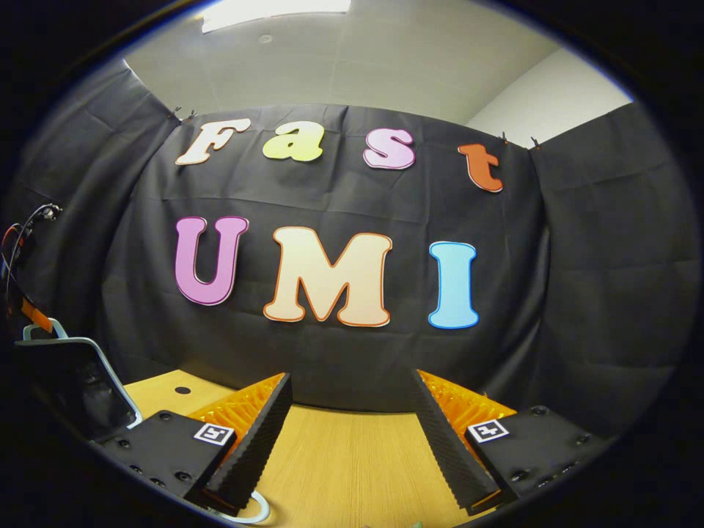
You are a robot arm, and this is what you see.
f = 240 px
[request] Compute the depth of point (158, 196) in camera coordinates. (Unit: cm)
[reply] 64.9
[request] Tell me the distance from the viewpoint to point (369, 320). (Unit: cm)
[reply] 64.0
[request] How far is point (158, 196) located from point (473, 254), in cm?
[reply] 118.9
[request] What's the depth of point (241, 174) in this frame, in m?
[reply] 0.705
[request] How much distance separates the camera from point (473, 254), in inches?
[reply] 27.8
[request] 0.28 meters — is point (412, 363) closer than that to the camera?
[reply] nope
